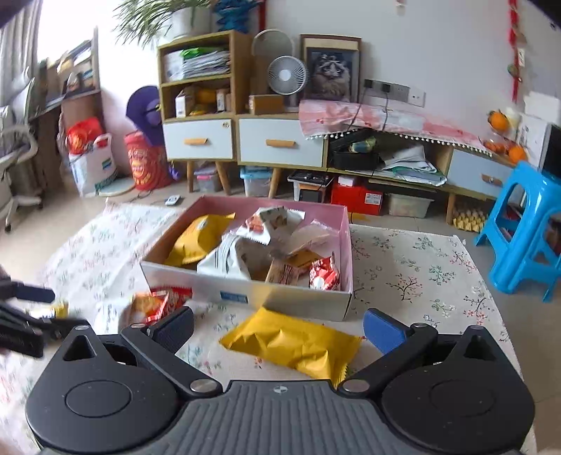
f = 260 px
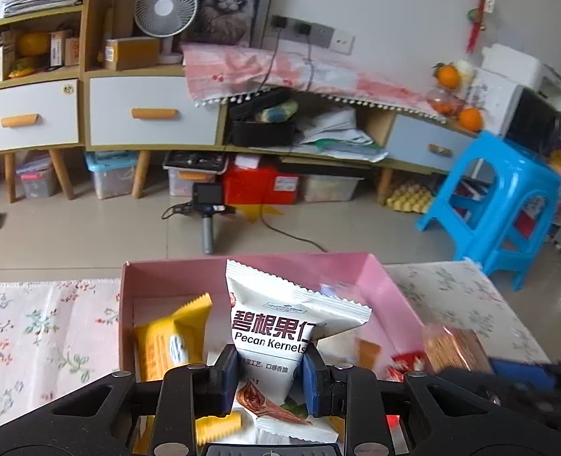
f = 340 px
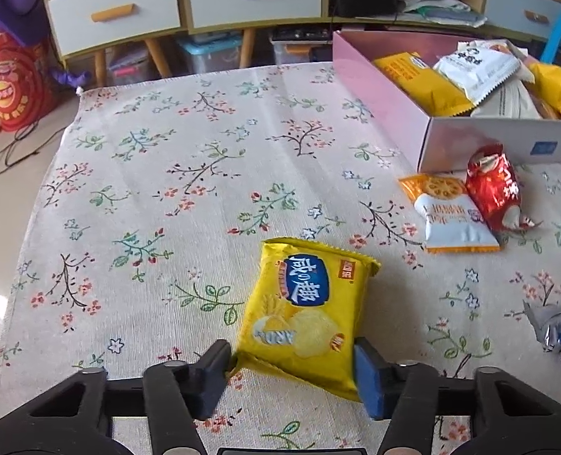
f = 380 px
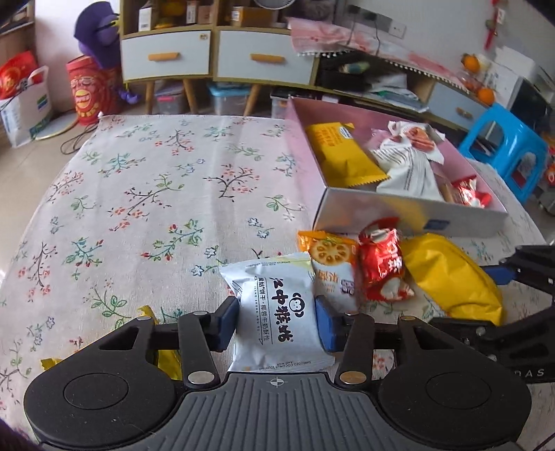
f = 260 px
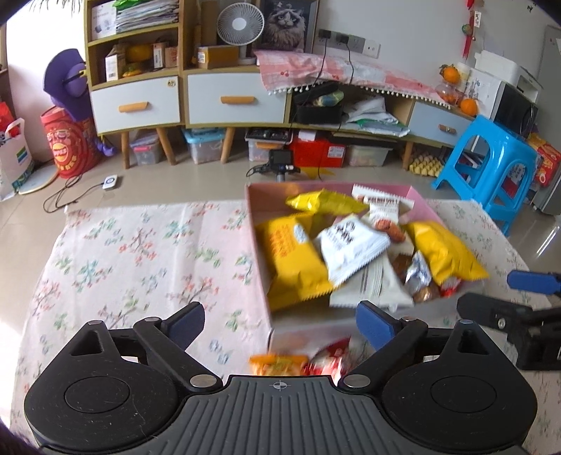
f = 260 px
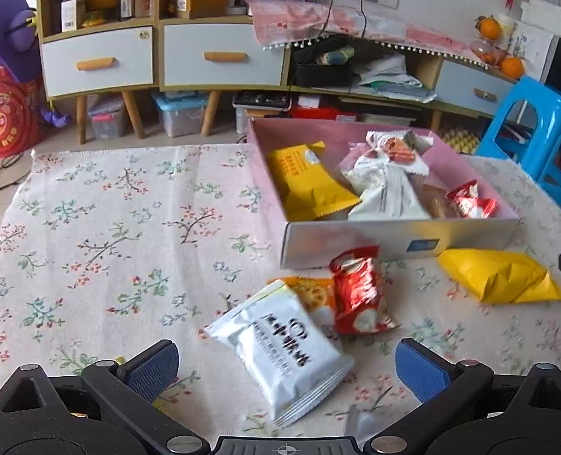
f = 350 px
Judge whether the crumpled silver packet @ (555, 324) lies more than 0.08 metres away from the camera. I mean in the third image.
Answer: Yes
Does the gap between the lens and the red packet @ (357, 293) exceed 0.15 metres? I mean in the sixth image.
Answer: Yes
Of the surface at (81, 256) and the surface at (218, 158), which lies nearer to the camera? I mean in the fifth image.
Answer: The surface at (81, 256) is closer to the camera.
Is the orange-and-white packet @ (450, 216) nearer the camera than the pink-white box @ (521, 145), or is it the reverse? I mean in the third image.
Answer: Should be the orange-and-white packet.
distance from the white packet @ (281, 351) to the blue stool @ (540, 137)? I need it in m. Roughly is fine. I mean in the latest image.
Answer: Roughly 1.15 metres in a straight line.
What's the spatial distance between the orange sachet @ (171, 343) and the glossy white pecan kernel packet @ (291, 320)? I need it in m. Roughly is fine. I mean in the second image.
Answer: That's roughly 0.12 metres.
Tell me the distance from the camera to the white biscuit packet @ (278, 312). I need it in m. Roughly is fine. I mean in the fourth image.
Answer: I'd say 0.14 metres.
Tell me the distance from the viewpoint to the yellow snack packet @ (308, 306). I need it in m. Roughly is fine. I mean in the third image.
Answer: About 0.15 metres from the camera.
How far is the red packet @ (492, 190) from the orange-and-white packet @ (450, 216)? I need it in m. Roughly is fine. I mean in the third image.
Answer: My estimate is 0.04 metres.
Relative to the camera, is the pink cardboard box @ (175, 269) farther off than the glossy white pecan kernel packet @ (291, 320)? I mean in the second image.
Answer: Yes
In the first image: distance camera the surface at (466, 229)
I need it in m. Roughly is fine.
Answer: Looks like 1.05 metres.
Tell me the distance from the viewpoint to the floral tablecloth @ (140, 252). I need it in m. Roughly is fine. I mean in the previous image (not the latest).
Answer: Approximately 0.28 metres.
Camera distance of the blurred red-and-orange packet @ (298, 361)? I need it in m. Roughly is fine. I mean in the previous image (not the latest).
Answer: It's 0.21 metres away.
